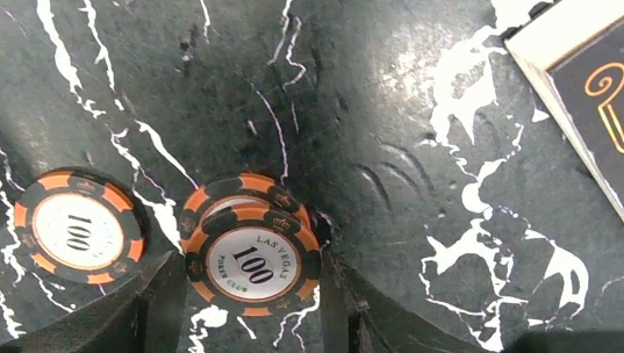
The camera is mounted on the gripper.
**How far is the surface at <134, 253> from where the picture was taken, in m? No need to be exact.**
0.15 m.

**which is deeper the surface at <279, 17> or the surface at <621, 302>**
The surface at <621, 302>.

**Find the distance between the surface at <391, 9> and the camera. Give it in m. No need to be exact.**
0.13 m.

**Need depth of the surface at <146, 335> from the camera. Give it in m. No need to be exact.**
0.10 m.

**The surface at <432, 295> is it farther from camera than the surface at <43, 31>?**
Yep.

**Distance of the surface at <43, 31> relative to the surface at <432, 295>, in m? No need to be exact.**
0.14 m.

